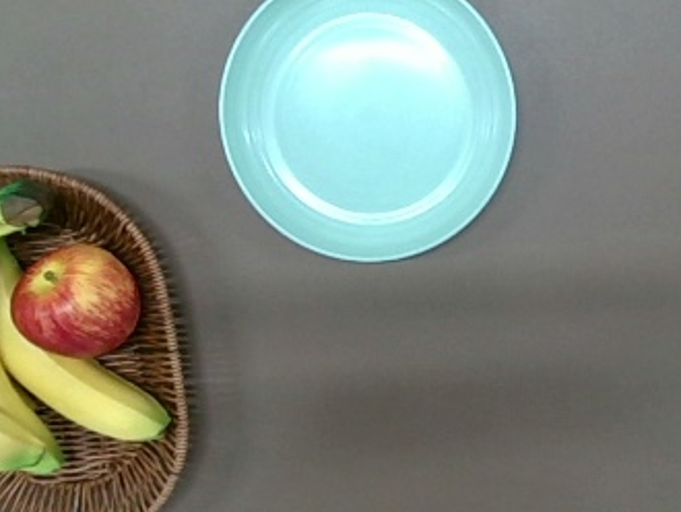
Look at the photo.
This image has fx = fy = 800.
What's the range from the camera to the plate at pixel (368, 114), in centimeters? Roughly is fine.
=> 55
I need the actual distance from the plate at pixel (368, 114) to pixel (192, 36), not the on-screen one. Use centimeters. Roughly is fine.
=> 13
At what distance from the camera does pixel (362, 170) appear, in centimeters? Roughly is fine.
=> 56
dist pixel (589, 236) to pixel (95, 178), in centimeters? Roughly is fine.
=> 35
